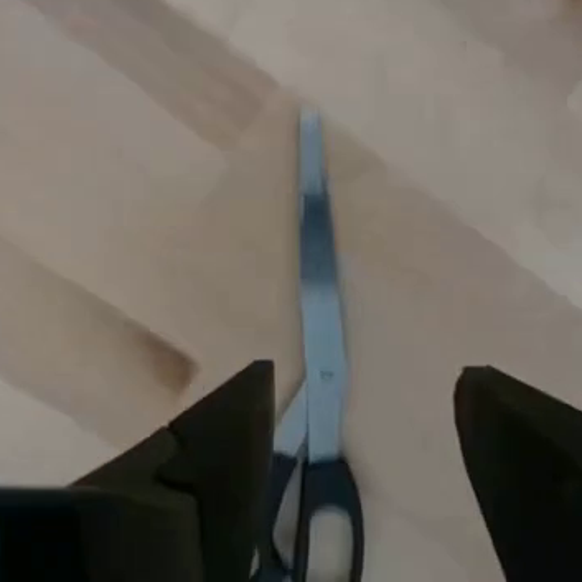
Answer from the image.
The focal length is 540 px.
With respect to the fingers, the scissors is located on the left.
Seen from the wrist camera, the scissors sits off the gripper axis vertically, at 6.3 cm down.
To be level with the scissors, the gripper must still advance 7.5 cm.
